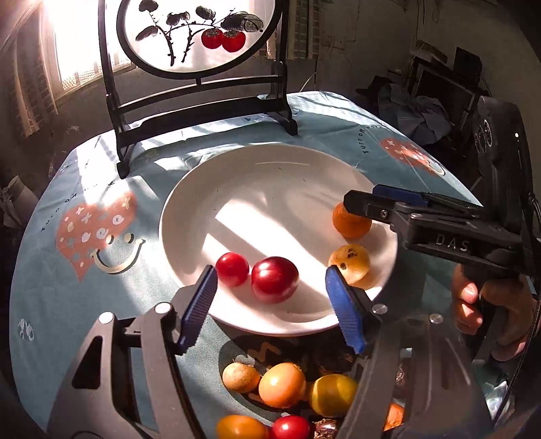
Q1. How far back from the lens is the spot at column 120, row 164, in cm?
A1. 29.4

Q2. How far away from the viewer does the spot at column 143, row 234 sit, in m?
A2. 0.219

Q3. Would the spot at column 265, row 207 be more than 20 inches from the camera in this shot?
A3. no

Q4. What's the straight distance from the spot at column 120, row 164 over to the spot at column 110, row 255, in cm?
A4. 18.8

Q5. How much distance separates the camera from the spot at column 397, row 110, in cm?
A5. 83.7

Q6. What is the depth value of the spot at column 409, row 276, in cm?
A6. 19.1

